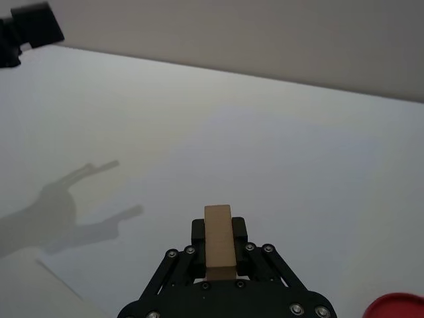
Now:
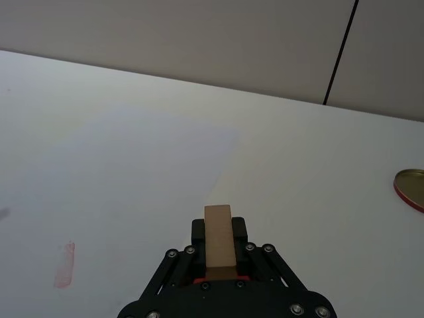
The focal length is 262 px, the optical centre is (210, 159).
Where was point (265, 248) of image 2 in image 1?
on the gripper
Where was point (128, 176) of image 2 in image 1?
[250, 182]
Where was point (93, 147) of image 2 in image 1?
[208, 148]
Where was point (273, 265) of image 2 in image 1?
on the gripper
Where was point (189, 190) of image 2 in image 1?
[324, 204]
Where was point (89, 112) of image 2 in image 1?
[197, 112]
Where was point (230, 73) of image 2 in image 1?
[349, 73]
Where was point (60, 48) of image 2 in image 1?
[163, 49]
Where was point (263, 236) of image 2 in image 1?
out of view
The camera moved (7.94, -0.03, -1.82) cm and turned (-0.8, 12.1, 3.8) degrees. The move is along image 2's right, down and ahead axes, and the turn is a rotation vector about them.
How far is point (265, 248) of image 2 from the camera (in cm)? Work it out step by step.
Same point in image 1: it moves with the camera, so can't triangulate
Depth ≈ 14.5 cm
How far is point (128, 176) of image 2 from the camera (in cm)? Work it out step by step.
Same point in image 1: (250, 182)
Lens distortion: small
With the camera's turn undone = (250, 182) rotated by (0.8, -12.1, -3.8) degrees = (196, 177)
Disparity in x = 196 - 128 = 68 px
Pixels from centre = 196 - 210 = -14 px
Depth = (focal length * move right - pixels from centre * move ahead) / disparity = (262 * 7.94 - (-14) * (-1.82)) / 68 = (2080.28 - 25.48) / 68 = 2054.8 / 68 = 30.2 cm
